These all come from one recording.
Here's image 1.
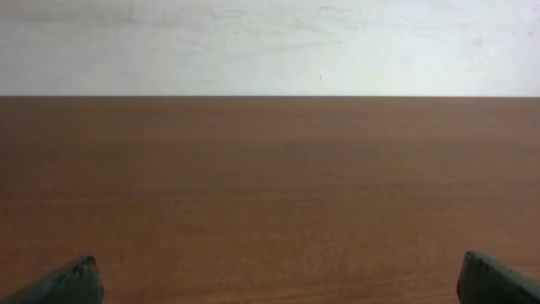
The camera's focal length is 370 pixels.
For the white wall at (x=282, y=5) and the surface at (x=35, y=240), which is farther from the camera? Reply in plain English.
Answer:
The more distant is the white wall at (x=282, y=5).
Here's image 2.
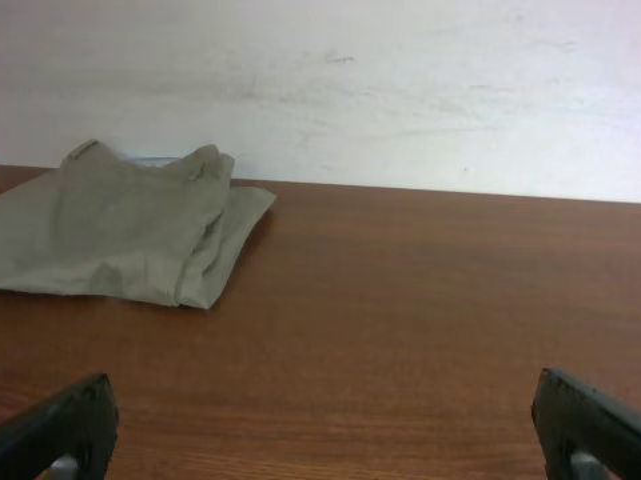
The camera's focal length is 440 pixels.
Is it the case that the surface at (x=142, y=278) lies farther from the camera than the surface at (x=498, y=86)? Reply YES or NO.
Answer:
NO.
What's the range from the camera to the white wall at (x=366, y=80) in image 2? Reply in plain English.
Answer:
Close to 0.570 metres.
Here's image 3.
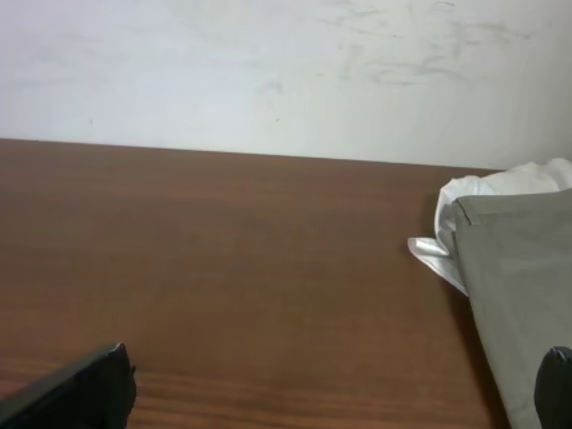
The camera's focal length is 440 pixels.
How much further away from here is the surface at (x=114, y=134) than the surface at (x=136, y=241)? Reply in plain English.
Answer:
Roughly 0.217 metres farther from the camera.
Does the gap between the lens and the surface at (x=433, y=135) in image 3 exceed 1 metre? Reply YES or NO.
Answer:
NO.
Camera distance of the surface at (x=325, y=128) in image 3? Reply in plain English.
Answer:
0.632 metres.
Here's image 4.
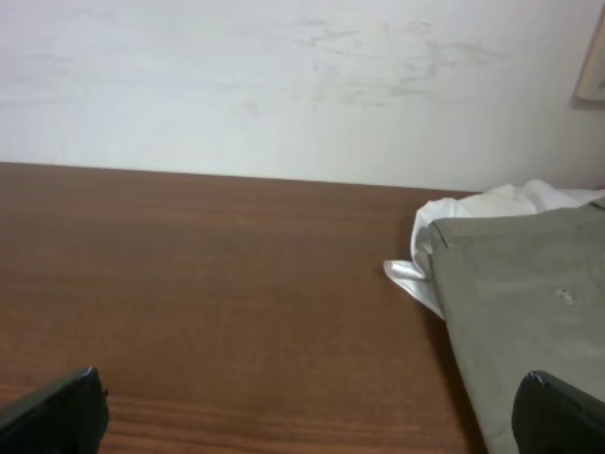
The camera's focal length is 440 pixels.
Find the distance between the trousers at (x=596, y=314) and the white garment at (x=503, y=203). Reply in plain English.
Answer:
Around 0.204 metres.
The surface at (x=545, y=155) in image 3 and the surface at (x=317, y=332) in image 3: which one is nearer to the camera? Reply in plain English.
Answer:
The surface at (x=317, y=332) in image 3, I think.
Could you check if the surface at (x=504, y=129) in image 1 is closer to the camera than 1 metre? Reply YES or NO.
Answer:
YES.
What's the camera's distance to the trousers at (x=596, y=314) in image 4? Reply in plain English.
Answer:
I'd say 0.360 metres.
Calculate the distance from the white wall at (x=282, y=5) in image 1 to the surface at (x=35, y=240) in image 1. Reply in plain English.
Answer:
Somewhere around 0.447 metres.
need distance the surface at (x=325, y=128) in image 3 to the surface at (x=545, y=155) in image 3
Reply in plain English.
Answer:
~0.340 metres
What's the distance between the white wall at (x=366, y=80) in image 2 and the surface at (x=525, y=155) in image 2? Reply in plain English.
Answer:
I'd say 0.244 metres.
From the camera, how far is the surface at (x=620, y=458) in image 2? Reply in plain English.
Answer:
It's roughly 0.067 metres from the lens.
